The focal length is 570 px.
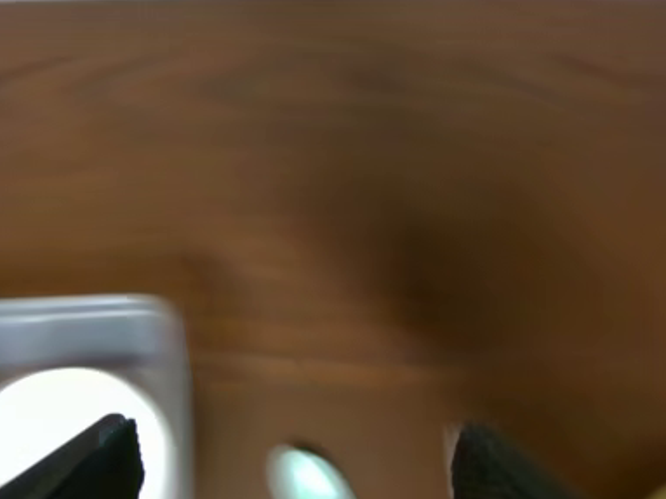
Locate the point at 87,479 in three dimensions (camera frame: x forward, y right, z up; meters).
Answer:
(0.072, -0.033, -0.031)

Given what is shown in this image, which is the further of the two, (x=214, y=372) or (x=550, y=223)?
(x=550, y=223)

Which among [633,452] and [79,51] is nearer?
[633,452]

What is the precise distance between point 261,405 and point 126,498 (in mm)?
294

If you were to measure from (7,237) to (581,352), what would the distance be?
423 millimetres

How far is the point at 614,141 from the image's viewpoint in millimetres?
466

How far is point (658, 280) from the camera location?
1.388 ft

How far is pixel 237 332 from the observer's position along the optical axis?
390mm

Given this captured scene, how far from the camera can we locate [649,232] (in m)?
0.437

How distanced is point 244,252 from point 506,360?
19.9 centimetres

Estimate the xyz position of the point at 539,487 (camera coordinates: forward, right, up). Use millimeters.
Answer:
(72, 26, -30)

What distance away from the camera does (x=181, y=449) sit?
14.12 inches

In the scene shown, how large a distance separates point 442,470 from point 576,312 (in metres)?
0.147

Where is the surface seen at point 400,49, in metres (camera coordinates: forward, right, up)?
(0.489, 0.057, 0.171)

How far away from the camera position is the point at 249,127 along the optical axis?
45.3 cm

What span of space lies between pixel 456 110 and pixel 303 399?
26.1 cm

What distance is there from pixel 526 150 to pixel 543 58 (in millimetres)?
94

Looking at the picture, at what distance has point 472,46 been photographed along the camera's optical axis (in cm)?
49.4

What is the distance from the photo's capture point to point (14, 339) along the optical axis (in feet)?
1.071

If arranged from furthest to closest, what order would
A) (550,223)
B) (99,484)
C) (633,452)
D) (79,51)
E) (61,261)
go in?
(79,51) → (550,223) → (61,261) → (633,452) → (99,484)

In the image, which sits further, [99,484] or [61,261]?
[61,261]

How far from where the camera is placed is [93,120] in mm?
447

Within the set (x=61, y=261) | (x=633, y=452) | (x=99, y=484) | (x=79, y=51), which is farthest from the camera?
(x=79, y=51)
